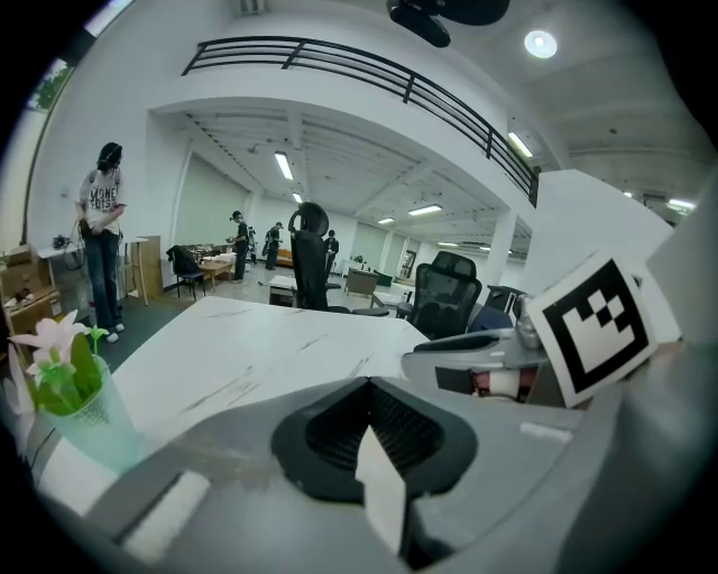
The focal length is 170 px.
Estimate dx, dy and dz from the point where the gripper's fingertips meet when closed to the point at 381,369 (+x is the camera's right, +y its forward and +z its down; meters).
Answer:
(0.034, 0.236, 0.119)

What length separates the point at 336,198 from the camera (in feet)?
14.233

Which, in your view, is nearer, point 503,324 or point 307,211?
point 307,211

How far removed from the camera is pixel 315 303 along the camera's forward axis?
0.836m

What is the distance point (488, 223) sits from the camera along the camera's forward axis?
10.223 ft

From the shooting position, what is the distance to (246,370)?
0.783 feet

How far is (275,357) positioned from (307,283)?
0.667m

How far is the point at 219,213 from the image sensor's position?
3.158 metres

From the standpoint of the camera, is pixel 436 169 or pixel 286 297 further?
pixel 436 169

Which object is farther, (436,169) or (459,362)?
(436,169)

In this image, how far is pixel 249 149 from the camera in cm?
190.3

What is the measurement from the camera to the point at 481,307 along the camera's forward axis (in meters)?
1.322

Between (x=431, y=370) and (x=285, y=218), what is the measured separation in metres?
5.342

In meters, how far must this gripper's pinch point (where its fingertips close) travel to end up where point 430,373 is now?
0.063

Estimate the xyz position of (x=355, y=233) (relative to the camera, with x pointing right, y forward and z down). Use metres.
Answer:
(-0.202, 4.489, -1.541)

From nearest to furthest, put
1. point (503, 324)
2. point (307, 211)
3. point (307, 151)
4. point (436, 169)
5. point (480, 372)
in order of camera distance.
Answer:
point (480, 372) < point (307, 211) < point (503, 324) < point (436, 169) < point (307, 151)

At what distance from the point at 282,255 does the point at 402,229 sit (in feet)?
11.392

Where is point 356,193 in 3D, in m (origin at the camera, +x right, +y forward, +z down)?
(-0.160, 3.959, -2.461)

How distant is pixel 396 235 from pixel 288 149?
309.7 centimetres

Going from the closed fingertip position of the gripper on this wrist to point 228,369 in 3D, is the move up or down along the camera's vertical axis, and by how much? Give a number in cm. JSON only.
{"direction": "down", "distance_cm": 7.9}

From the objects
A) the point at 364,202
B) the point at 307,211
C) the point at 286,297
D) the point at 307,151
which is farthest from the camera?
the point at 364,202

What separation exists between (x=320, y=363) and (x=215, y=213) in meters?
4.724

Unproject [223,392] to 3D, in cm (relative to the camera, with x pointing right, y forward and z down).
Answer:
(-20.0, 18.1, 14.9)

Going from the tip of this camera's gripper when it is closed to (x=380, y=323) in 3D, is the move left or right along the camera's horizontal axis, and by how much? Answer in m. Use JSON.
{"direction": "right", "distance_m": 0.057}

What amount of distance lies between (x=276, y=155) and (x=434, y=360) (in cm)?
329.6

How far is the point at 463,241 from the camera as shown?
3.953 meters

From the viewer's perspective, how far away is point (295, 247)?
0.909 meters
